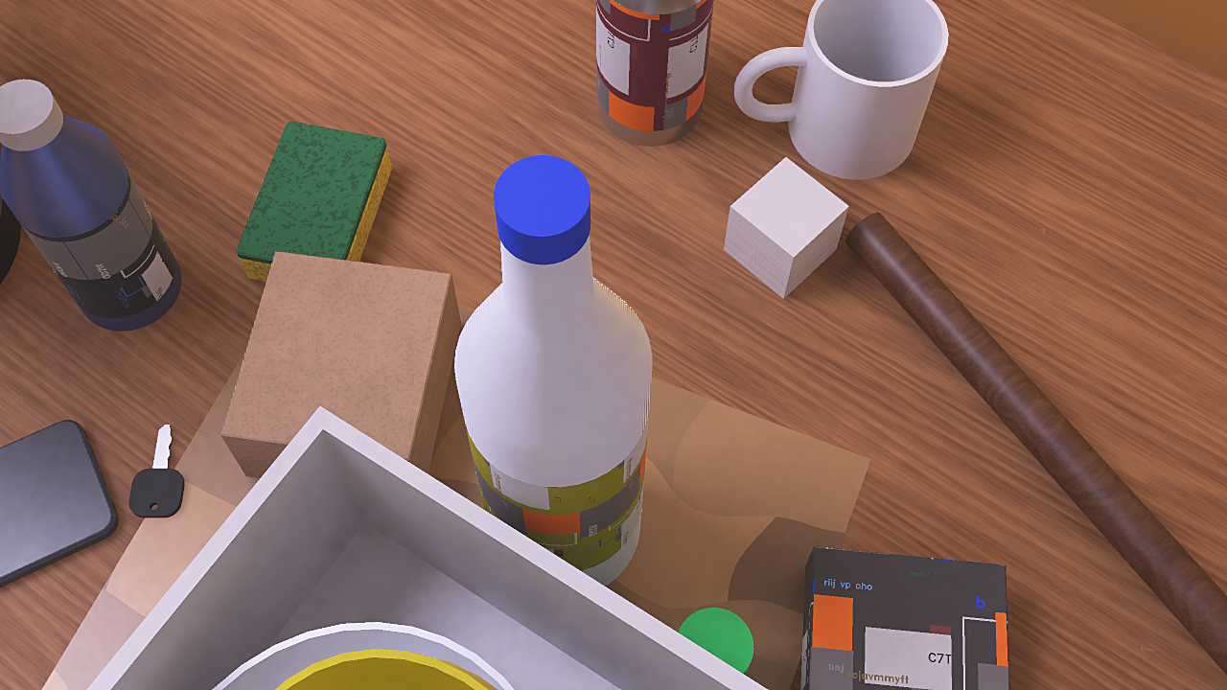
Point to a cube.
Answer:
(784, 227)

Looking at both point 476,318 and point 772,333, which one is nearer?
point 476,318

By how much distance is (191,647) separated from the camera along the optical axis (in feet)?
1.909

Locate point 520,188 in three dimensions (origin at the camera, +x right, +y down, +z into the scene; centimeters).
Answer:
(-2.9, -4.9, 42.7)

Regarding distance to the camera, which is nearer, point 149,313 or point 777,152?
point 149,313

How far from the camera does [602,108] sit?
796 millimetres

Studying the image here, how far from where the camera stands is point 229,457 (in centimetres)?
70.9

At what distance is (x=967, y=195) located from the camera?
0.786m

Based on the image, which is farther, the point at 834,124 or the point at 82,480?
the point at 834,124

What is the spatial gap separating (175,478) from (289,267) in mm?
122

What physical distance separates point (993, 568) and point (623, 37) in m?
0.327

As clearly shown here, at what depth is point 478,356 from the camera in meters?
0.504

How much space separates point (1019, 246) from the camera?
0.771m

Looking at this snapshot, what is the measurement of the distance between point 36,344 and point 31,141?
164 mm

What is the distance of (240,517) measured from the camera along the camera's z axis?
1.863 ft

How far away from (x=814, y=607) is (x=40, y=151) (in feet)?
1.348

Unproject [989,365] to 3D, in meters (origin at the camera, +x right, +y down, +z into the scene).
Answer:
(0.194, 0.011, 0.709)

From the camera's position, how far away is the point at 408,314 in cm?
68.6
